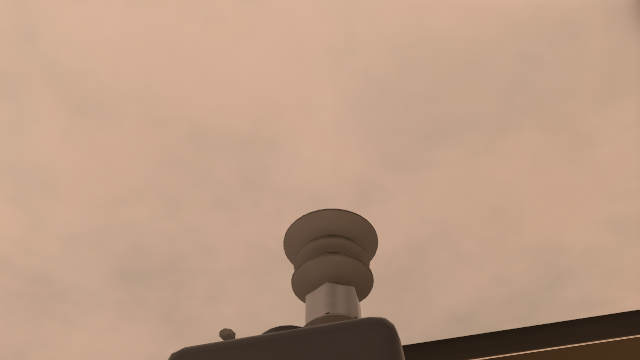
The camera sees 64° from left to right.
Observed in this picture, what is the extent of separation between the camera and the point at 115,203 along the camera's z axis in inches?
8.60

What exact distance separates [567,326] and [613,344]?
0.026m

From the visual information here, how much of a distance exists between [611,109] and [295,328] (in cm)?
17.4

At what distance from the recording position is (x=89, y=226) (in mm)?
226

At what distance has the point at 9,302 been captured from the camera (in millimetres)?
257

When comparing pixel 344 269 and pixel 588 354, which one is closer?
pixel 344 269

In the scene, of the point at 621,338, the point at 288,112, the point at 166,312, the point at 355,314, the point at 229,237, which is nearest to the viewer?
the point at 355,314

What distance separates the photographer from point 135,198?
8.54 inches

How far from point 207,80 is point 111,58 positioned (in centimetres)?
3.3

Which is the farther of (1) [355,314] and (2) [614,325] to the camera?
(2) [614,325]

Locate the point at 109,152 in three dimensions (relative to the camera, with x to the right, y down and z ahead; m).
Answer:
(-0.083, -0.011, 0.202)

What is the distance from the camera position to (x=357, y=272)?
4.71 inches

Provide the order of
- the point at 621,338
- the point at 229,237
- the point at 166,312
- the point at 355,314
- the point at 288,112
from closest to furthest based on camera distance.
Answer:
the point at 355,314
the point at 288,112
the point at 229,237
the point at 166,312
the point at 621,338

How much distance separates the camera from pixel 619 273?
251 mm

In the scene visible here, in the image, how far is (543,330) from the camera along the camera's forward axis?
1.039 ft

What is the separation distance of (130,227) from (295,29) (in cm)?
11.8

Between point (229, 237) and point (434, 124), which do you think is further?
point (229, 237)

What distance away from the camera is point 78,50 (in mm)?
176

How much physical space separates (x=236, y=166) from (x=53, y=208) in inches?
3.29

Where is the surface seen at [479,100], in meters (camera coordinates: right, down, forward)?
(0.059, -0.030, 0.190)

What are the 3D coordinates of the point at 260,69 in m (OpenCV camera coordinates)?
(-0.021, -0.039, 0.181)

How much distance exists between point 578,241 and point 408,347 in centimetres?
13.8

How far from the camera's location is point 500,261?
0.801 ft
